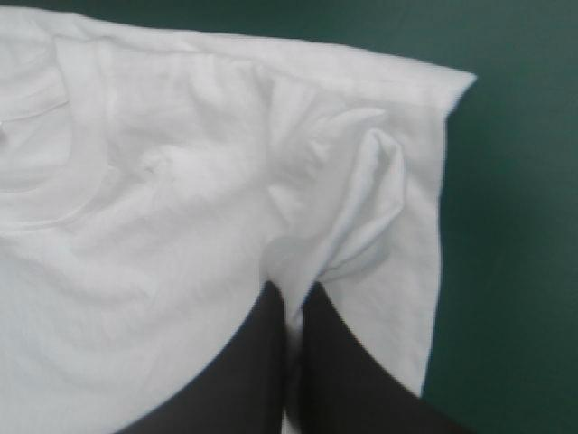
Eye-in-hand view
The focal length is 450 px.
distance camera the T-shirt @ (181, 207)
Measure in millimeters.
207 mm
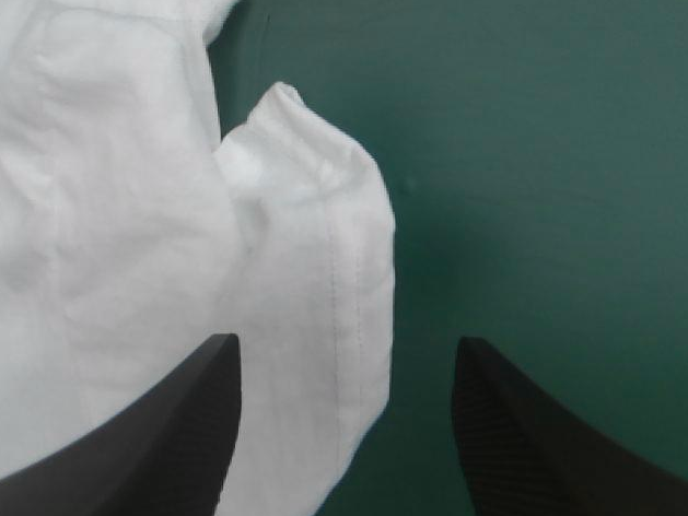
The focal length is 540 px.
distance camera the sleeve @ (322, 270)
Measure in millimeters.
153 mm
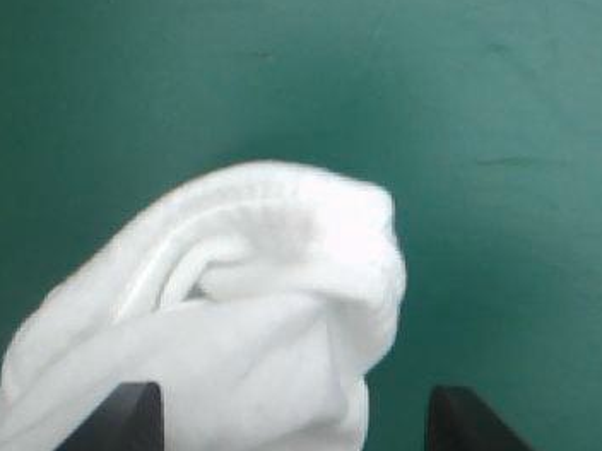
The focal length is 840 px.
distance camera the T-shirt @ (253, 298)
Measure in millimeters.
135 mm
